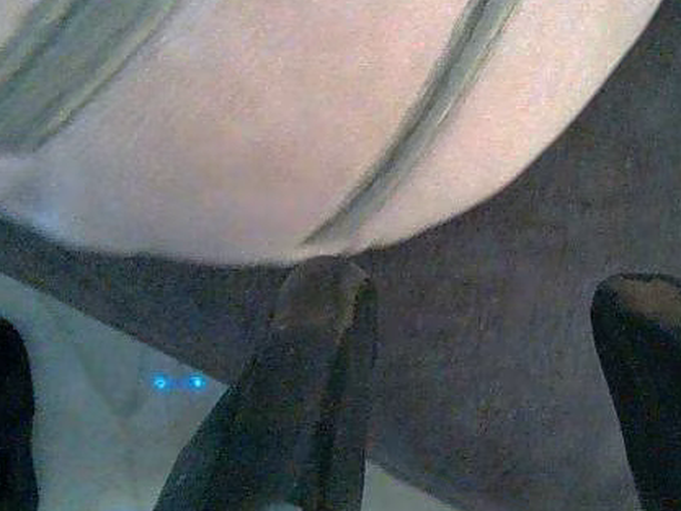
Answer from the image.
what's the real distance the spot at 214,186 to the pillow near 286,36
31 mm

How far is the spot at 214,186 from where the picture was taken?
118 mm

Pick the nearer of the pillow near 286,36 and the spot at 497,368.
the pillow near 286,36

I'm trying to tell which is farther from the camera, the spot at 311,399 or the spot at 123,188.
the spot at 123,188

